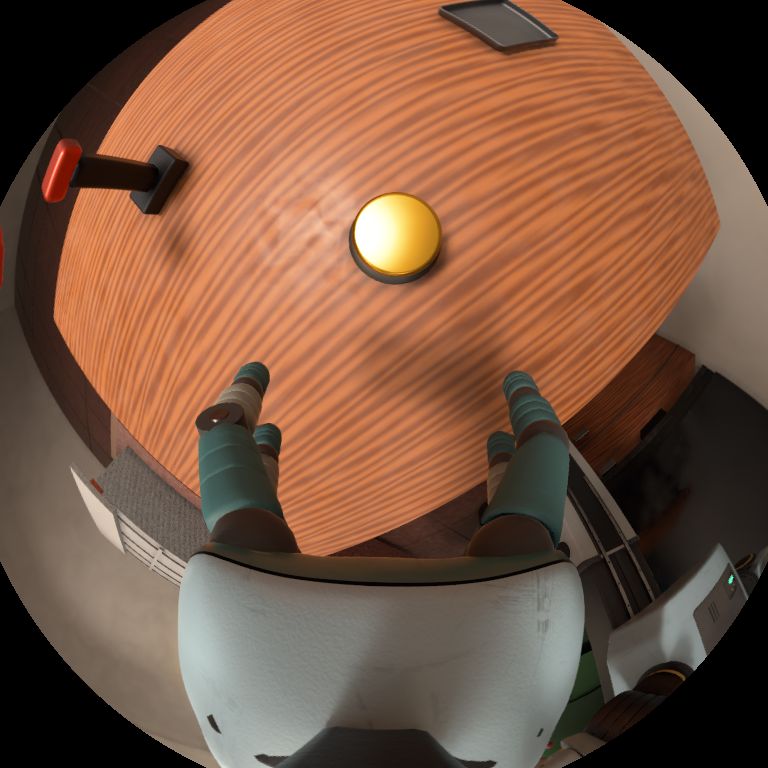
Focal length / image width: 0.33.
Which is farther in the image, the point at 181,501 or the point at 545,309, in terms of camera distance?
the point at 181,501

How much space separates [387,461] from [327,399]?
12.3 centimetres

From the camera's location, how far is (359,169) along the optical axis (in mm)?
185

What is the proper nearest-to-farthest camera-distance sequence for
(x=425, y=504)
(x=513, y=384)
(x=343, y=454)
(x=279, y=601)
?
(x=279, y=601), (x=513, y=384), (x=343, y=454), (x=425, y=504)

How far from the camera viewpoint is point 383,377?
285 millimetres

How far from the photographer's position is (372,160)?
0.181 m

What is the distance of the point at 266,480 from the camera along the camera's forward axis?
55 mm

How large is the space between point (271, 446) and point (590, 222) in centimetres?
38.5

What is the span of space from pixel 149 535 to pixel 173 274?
4.050ft

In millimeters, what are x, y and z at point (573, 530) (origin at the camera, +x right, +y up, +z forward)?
(424, -327, 391)

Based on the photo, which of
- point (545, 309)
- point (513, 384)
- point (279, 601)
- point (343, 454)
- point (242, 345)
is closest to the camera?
point (279, 601)

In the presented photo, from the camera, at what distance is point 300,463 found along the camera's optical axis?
34.9 cm

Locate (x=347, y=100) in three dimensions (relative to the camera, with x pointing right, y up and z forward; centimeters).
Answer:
(-3.8, 29.4, 14.3)

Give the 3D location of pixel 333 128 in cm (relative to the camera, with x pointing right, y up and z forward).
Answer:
(-5.1, 25.8, 16.1)

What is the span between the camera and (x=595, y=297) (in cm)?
23.1

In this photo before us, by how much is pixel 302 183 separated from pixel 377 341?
188 millimetres

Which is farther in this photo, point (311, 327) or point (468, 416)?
point (468, 416)

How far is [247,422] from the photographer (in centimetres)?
7.7

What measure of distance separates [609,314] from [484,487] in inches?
58.38

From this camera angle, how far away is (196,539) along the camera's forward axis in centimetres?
84.9

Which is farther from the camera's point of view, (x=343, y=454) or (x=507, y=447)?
(x=343, y=454)

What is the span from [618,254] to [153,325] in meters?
0.643

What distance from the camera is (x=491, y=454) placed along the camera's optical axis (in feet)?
0.397
